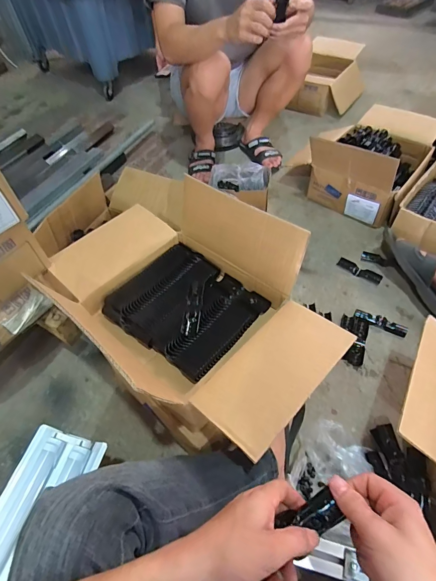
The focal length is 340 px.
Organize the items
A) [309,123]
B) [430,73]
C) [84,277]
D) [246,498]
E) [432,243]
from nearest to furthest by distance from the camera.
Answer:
[246,498]
[84,277]
[432,243]
[309,123]
[430,73]

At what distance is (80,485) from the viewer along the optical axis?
1.200 feet

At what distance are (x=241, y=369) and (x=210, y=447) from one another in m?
0.193

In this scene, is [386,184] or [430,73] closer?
[386,184]

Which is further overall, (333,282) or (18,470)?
(333,282)

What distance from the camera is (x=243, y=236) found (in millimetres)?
651

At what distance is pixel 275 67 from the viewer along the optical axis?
3.671ft

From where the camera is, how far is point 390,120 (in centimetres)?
126.7

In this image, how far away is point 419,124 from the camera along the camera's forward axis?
121.6 centimetres

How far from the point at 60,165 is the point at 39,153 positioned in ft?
0.437

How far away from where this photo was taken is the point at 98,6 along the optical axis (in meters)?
1.529

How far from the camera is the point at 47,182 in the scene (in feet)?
4.187

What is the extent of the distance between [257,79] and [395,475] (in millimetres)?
1260

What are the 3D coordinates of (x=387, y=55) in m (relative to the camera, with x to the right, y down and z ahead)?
(0.998, -1.387, 2.011)

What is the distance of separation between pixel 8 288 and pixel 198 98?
80.4cm

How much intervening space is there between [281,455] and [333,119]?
149.4 centimetres

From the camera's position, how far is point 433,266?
2.929ft

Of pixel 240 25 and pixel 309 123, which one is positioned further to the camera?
pixel 309 123

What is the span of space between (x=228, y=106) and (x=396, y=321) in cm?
101.7

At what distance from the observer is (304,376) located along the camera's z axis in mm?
513

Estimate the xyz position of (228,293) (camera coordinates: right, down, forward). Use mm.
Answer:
(23, 6, 726)

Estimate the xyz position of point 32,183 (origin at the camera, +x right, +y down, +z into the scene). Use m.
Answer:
(-0.694, -0.399, 1.273)

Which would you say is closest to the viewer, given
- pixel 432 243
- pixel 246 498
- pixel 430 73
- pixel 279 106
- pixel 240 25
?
pixel 246 498
